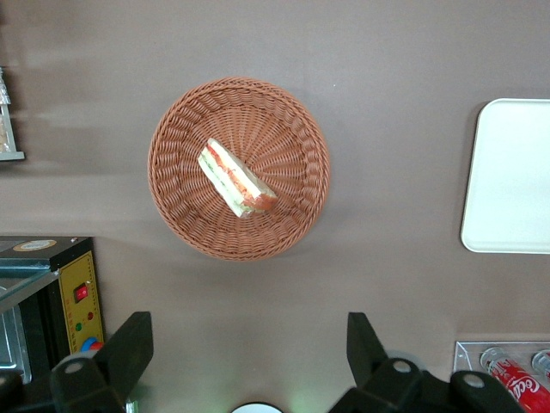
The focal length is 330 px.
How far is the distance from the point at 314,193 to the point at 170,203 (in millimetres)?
242

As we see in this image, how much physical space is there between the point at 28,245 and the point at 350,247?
0.558 metres

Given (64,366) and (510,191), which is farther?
(510,191)

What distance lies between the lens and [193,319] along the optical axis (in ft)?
2.150

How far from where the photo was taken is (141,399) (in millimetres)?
701

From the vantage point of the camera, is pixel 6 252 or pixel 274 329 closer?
pixel 6 252

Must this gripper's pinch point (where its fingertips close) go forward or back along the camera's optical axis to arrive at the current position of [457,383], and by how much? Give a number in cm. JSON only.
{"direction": "back", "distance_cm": 6.8}

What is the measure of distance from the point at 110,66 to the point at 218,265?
0.390 metres

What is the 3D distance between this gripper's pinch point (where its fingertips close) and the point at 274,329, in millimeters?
523

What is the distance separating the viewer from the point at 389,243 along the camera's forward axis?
0.610 metres

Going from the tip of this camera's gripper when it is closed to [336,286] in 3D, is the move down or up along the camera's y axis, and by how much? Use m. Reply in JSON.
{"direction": "down", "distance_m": 0.090}

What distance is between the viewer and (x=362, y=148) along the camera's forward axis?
573mm

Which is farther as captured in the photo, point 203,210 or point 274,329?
point 274,329

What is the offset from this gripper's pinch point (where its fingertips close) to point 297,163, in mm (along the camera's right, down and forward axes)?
(47, -133, 406)

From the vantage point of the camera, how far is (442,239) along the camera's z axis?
1.986 feet

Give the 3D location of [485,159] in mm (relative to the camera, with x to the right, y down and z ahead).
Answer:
(357, -88, 567)

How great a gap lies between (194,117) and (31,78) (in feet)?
0.948

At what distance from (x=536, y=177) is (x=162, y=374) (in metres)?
0.799

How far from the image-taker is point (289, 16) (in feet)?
1.737

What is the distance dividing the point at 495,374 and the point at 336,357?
29.6 centimetres

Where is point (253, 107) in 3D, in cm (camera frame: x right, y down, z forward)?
(-3.9, -17.2, 55.2)

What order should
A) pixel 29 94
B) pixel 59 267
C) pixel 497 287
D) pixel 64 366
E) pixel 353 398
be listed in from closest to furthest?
pixel 353 398 → pixel 64 366 → pixel 59 267 → pixel 29 94 → pixel 497 287

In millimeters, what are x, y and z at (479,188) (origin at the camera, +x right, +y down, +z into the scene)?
(354, -39, 578)

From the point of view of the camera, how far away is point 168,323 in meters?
0.658

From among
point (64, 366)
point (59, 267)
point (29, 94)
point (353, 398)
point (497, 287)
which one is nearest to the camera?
point (353, 398)

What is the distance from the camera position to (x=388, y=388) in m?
0.094

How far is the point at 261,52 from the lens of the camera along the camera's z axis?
0.543 m
